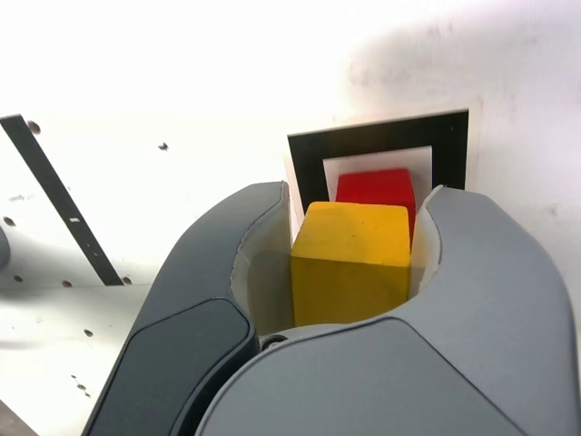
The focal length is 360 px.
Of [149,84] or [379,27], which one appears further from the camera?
[149,84]

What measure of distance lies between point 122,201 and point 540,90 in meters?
0.26

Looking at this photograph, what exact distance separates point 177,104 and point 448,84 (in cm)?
14.9

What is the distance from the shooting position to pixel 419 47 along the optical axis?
0.17 m

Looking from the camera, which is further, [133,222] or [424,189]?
[133,222]

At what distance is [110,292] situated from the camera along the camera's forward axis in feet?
1.03

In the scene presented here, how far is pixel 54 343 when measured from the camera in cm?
37.6

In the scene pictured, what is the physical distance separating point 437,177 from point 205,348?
17.9 cm

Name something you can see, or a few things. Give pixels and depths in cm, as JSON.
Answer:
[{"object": "red cube", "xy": [376, 189], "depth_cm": 19.1}, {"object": "yellow cube", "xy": [349, 262], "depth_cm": 11.4}]

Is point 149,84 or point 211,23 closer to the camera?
point 211,23

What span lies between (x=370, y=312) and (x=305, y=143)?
0.384 ft

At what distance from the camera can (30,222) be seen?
0.923 ft

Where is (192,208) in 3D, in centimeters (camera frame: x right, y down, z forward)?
(-6.6, -0.7, 24.7)

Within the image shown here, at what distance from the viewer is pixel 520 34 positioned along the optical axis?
0.529 ft

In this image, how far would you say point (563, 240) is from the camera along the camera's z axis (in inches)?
8.38

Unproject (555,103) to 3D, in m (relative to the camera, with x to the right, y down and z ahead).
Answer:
(0.133, -0.057, 0.174)

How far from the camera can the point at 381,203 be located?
179 millimetres

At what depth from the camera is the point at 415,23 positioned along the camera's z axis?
166mm
